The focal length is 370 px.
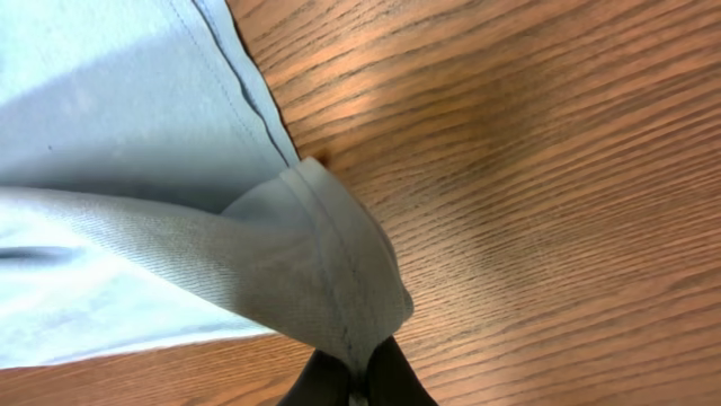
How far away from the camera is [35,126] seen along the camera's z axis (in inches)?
7.54

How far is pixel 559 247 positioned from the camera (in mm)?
175

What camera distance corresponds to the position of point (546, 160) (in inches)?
6.32

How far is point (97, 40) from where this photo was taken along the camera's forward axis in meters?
0.168

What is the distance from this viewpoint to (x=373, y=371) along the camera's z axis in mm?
64

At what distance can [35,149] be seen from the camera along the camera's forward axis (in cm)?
19.6

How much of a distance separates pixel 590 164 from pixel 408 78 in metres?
0.088

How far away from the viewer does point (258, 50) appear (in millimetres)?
161

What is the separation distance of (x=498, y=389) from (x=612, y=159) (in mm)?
144

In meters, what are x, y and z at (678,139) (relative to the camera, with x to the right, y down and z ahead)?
(0.133, -0.026, 0.149)

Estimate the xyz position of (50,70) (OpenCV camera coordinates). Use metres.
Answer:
(-0.151, -0.064, 0.178)

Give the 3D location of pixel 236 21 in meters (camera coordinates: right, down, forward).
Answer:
(-0.053, -0.078, 0.158)

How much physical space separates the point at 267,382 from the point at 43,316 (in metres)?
0.157

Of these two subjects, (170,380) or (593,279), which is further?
(170,380)

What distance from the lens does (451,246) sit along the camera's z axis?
7.23 inches

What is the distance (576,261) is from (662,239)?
3.7 cm

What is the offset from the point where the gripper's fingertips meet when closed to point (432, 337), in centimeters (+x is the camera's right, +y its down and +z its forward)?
(4.3, 4.3, 11.3)

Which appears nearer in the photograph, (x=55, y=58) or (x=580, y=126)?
(x=580, y=126)

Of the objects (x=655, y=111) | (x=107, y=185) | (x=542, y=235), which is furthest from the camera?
(x=107, y=185)

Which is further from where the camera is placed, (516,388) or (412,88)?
(516,388)

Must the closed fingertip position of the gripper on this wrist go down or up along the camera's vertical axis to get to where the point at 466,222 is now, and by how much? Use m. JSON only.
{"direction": "up", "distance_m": 0.025}

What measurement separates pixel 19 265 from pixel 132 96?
14.1 centimetres

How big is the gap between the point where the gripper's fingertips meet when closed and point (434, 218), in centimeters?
9.6

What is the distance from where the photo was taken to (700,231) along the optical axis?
162mm

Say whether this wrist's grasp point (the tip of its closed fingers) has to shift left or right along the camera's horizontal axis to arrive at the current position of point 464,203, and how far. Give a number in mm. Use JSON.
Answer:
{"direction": "right", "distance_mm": 51}

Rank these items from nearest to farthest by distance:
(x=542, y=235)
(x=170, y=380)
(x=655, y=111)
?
(x=655, y=111)
(x=542, y=235)
(x=170, y=380)

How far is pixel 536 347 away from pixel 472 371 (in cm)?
3.9
